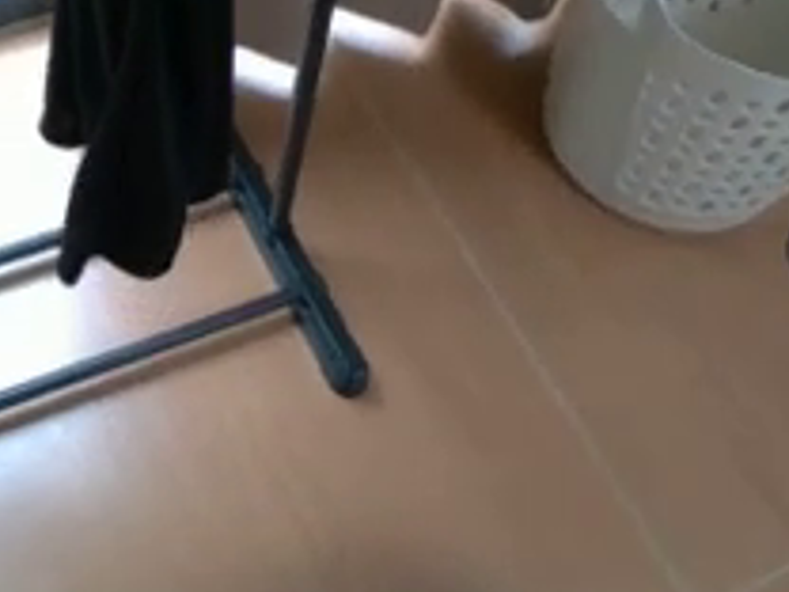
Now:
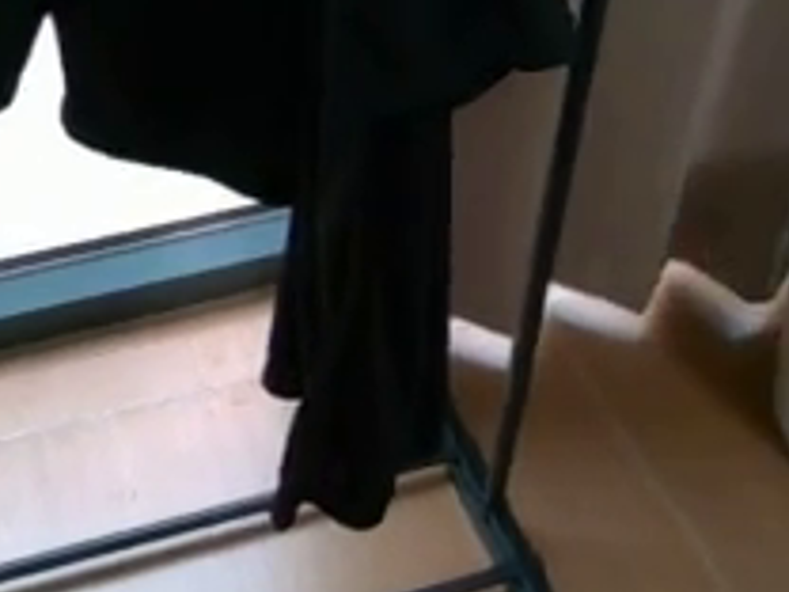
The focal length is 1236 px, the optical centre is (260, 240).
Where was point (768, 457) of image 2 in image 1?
[537, 170]
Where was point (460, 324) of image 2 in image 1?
[244, 55]
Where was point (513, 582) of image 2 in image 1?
[299, 303]
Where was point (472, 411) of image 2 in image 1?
[256, 140]
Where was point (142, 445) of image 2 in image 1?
out of view
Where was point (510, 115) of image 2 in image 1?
out of view
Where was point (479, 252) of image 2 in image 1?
out of view
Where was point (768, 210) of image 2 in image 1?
out of view
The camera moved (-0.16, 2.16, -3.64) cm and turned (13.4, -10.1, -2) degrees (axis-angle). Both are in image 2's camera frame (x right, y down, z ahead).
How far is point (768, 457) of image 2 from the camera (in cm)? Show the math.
In image 1: (537, 170)
Lens distortion: small
Corrected for the turn = (537, 170) rotated by (-13.4, 10.1, 2) degrees = (782, 481)
Shift in y = 481 - 457 = 24 px
Pixels from centre = 481 - 240 = 241 px
Depth = (focal length * move down - pixels from centre * move ahead) / shift = (1236 * 2.16 - 241 * (-3.64)) / 24 = (2669.76 - (-877.24)) / 24 = 3547 / 24 = 147.8 cm
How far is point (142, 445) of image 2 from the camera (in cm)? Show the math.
In image 1: out of view, so can't triangulate
Depth by eye: about 152.2 cm
